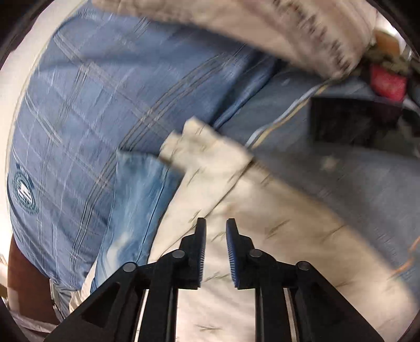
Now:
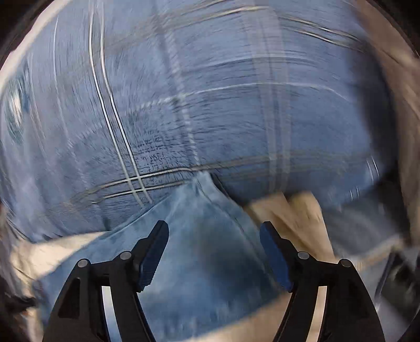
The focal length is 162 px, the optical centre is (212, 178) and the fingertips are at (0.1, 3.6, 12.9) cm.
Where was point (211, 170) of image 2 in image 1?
[122, 148]
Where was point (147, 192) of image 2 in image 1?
[108, 183]
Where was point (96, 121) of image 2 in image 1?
[70, 162]
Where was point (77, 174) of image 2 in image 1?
[76, 199]
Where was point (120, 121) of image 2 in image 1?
[78, 156]
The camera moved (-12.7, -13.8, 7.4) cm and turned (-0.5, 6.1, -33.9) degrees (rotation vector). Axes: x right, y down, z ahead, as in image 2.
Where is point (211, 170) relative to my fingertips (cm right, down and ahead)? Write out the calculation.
Same point in image 1: (122, 148)
Lens distortion: too large to triangulate
Estimated depth ≈ 16.9 cm
Right of the camera = (x - centre x) · depth / focal length = (211 - 212) · 16.9 / 162 = -0.1 cm
Down from the camera = (y - centre y) · depth / focal length = (170 - 178) · 16.9 / 162 = -0.8 cm
Offset = (right, down, depth) - fingertips = (-0.1, -0.8, 16.9) - (0.1, 3.6, 12.9) = (-0.2, -4.4, 4.0) cm
Between the fingers? no
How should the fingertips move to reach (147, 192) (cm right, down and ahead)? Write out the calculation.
Same point in image 1: (108, 183)
Lens distortion: too large to triangulate
Estimated depth ≈ 18.2 cm
Right of the camera ≈ -7.7 cm
Down from the camera ≈ 1.6 cm
Offset = (right, down, depth) - fingertips = (-7.7, 1.6, 18.2) - (0.1, 3.6, 12.9) = (-7.8, -2.0, 5.3) cm
Between the fingers? no
